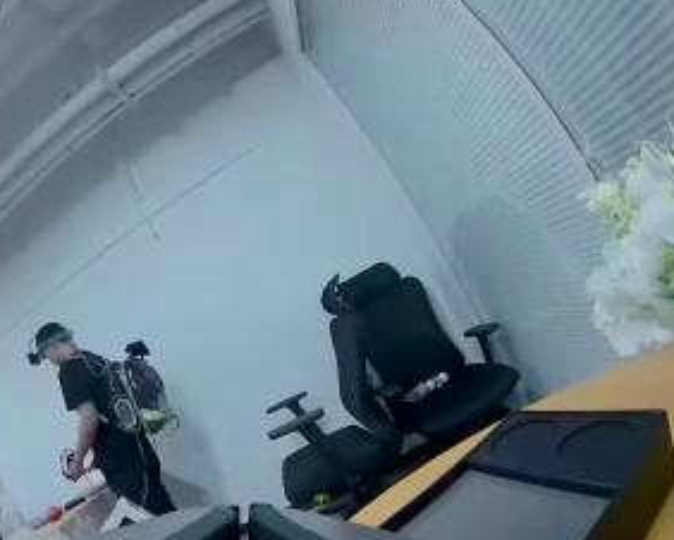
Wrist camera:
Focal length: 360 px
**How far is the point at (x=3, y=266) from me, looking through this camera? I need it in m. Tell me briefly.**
Around 2.07 metres.

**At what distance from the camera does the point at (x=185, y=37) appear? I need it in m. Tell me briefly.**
Depth: 1.79 metres.

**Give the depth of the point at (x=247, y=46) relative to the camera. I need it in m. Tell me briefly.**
Close to 2.32 metres.

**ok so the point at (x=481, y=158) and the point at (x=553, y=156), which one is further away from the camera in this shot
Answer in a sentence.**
The point at (x=481, y=158) is more distant.

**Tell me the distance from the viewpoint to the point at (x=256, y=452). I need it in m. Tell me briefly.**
Close to 1.91 metres.

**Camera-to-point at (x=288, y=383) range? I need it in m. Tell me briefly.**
Depth: 1.98 metres.

